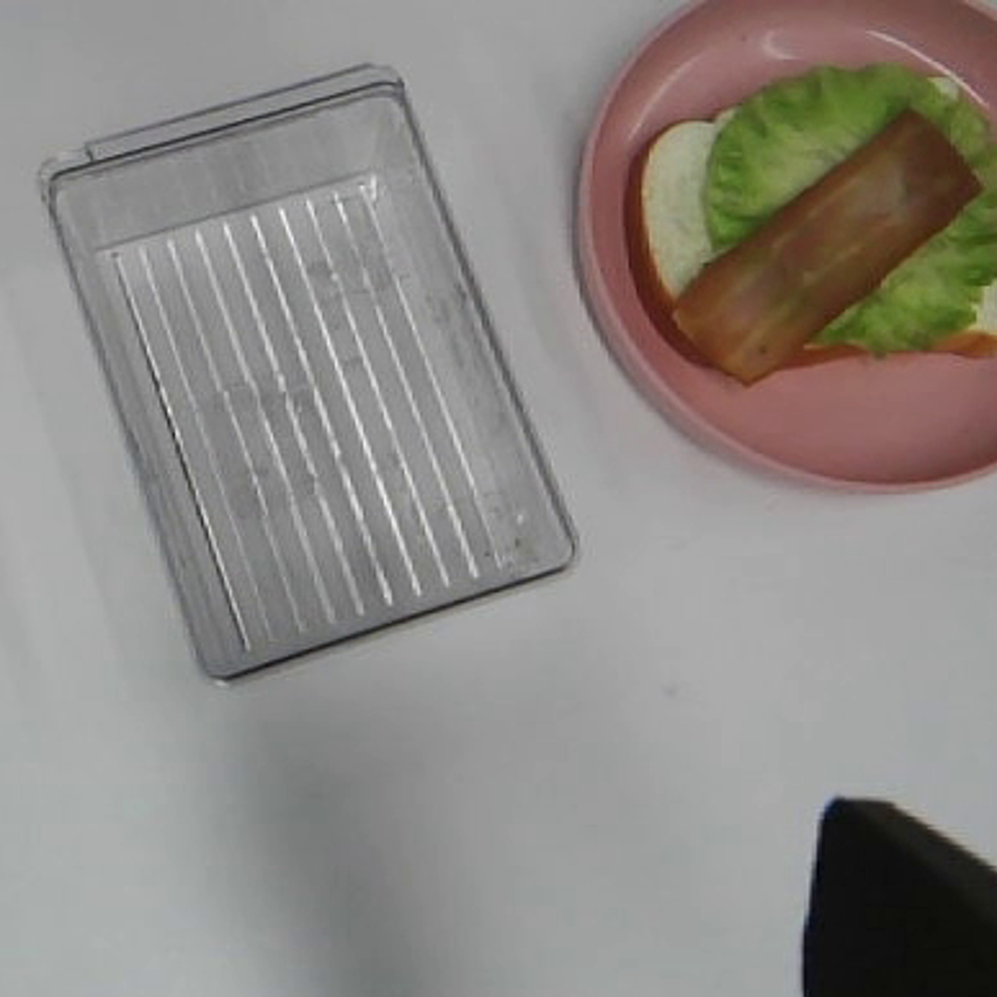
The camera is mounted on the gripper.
1. How much does the wrist need to advance for the fingertips to be even with the plate at (900,423)? Round it.
0.37 meters
2. How far is the lettuce leaf from my fingertips? Round it.
0.44 meters
3. To grab the plate at (900,423), do I steer left or right?
right
4. For alignment with the bacon, what lateral step should the arm take? Round it.
right by 0.17 meters
5. Given the gripper's current pointing direction, how far ahead of the fingertips is the bacon? Round it.
0.37 meters
